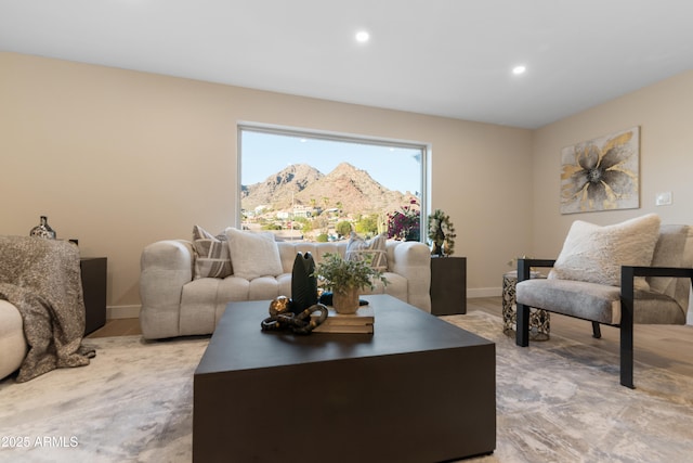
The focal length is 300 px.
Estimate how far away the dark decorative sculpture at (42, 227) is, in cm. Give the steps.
Opposite edges: (29, 232), (55, 232)
Real span ≈ 21.6 cm
Span in pixels = 55 − 29 = 26 px
Distance = focal length × real span / span in pixels = 300 × 21.6 / 26 = 249.2 cm
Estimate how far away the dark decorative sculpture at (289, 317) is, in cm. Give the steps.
Opposite edges: (269, 311), (328, 316)
Real span ≈ 24.9 cm
Span in pixels = √((328 − 269)² + (316 − 311)²) = 59 px
Distance = focal length × real span / span in pixels = 300 × 24.9 / 59 = 126.6 cm
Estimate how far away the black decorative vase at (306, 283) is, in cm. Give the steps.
Opposite edges: (299, 252), (299, 314)
Real span ≈ 27.7 cm
Span in pixels = 314 − 252 = 62 px
Distance = focal length × real span / span in pixels = 300 × 27.7 / 62 = 134.0 cm
